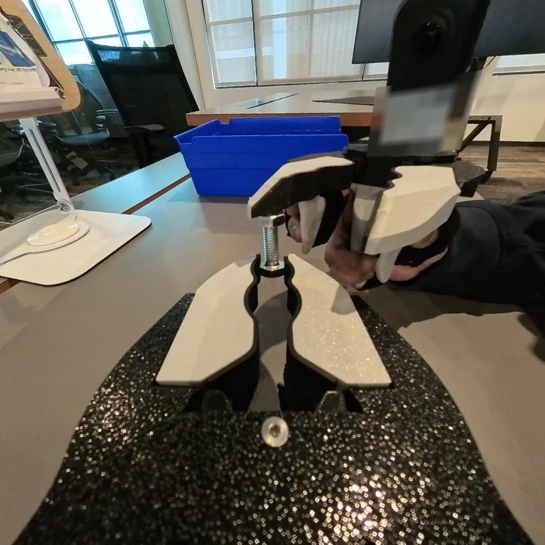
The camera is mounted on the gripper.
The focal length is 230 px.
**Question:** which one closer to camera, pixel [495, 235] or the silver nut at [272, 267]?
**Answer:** silver nut at [272, 267]

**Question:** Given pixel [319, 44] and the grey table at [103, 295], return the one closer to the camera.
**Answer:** grey table at [103, 295]

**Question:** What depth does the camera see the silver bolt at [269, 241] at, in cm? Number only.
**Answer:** 11.6

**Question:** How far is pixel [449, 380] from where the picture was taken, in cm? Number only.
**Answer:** 16.5

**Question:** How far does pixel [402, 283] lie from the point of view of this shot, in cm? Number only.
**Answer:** 22.4

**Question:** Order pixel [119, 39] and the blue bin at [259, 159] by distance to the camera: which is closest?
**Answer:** blue bin at [259, 159]

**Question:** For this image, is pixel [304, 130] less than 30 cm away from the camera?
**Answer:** No.

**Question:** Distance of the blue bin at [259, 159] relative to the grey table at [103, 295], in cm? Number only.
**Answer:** 29.8

